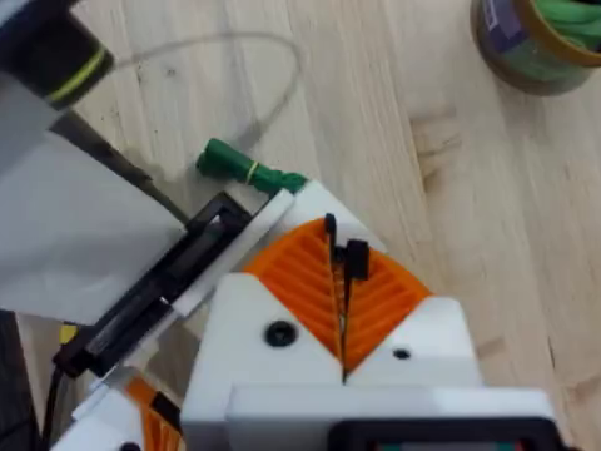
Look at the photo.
Prompt: How far off is the point at [162, 59] from whoever took this picture in centimetres? Roughly is fine. Say it as you would aloud.
Response: Forty centimetres.

Prompt: The point at [253, 233] — depth in centimetres? Roughly is fine. Say it as you would aloud.
Response: Twenty-one centimetres.

Prompt: Let me know the depth of the point at [542, 347]. Answer in centimetres. Roughly is fine. Say it as you would aloud.
Response: Forty-two centimetres.

Prompt: Range to the point at [471, 20] in centimetres? Roughly is fine. Say it as you would aloud.
Response: Forty-two centimetres.

Prompt: Guess how far the point at [382, 79] is from the lens. Answer in centimetres. Roughly is fine. Say it as you would aloud.
Response: Forty-one centimetres.

Prompt: What's the spatial distance between the point at [597, 158] and the point at [421, 150] in centimetres? Roughly is fine. Say it as you would aloud.
Response: Eighteen centimetres.

Prompt: What depth would a depth sensor at the camera report for the point at [597, 158] in centimetres? Roughly is fine. Say it as you would aloud.
Response: Forty-three centimetres.

